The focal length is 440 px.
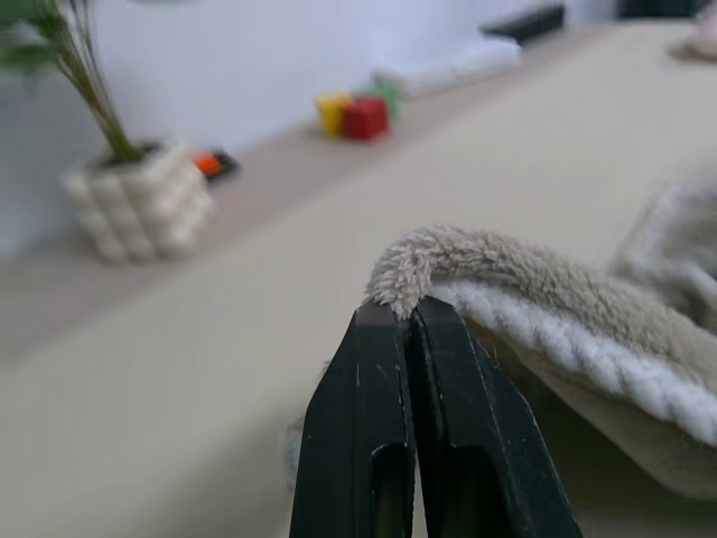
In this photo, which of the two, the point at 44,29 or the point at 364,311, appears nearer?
the point at 364,311

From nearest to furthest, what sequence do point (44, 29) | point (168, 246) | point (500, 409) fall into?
point (500, 409) → point (44, 29) → point (168, 246)

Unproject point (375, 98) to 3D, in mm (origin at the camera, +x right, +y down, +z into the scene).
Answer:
(22, -196, 499)

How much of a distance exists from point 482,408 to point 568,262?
43 millimetres

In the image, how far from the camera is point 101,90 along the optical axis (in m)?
0.344

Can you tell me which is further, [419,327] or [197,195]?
[197,195]

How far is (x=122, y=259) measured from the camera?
0.383 m

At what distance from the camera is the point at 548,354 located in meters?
0.085

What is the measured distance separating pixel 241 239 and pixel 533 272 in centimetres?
31.7

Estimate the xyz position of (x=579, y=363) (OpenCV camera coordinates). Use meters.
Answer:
(0.042, 0.018, 0.083)

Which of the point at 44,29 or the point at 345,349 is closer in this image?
the point at 345,349

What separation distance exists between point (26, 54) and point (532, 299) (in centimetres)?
34.5

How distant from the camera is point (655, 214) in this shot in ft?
0.954

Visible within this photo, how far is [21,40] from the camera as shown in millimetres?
281

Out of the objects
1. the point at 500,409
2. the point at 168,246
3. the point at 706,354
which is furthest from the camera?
the point at 168,246

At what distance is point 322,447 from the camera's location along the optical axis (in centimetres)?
5.8

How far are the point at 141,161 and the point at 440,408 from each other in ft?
1.178

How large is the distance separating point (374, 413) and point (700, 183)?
1.180 ft

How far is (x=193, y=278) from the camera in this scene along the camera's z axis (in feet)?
1.108

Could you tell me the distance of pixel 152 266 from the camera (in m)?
0.364

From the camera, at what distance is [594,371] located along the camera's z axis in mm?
82

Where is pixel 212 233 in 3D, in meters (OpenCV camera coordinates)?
(-0.128, -0.033, 0.393)
